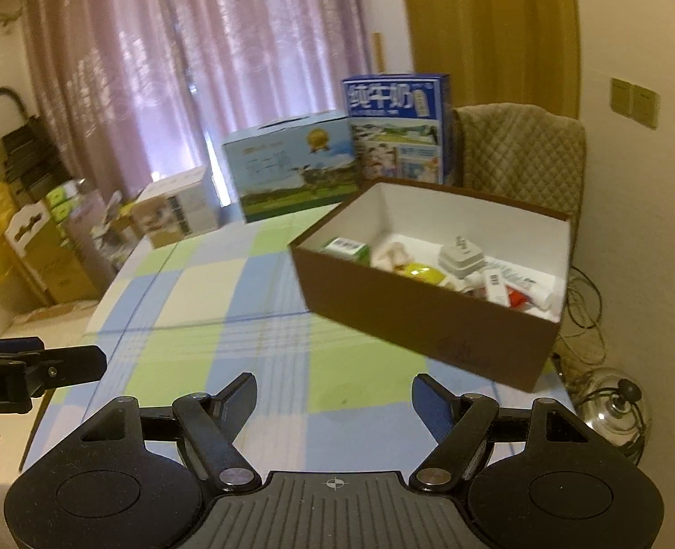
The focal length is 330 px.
### Depth reading at pixel (565, 320)? Give it in cm. Round it. Answer in a sentence.
The camera is separated from pixel (565, 320) by 79 cm.

### What's the depth to the metal pot lid seen at (613, 406)? Give it in cm. Round it. Answer in a sentence.
The estimated depth of the metal pot lid seen at (613, 406) from the camera is 41 cm.

### How far away does the white plug adapter seen at (461, 258) sit from the point where this was shot? Give it in cm. Round it. Answer in a sentence.
Seen from the camera, the white plug adapter seen at (461, 258) lies at a depth of 50 cm.

### I'm trying to tell which is farther from the camera, the green-and-white packet seen at (346, 249) or pixel (280, 138). Answer in a sentence.
From the camera's viewpoint, the farther of the green-and-white packet seen at (346, 249) and pixel (280, 138) is pixel (280, 138).

### Measured from the camera, is pixel (350, 15) farther than pixel (126, 287)? (Y/N)
Y.

### Depth to pixel (317, 193), please. Give it in cm. Round it. Answer in a sentence.
From the viewpoint of this photo, pixel (317, 193) is 76 cm away.

### Would pixel (323, 128) be more than 40 cm from the camera in this shot? (Y/N)
Y.

### Distance from camera to pixel (476, 52): does it exceed 40 cm? (Y/N)
Y.

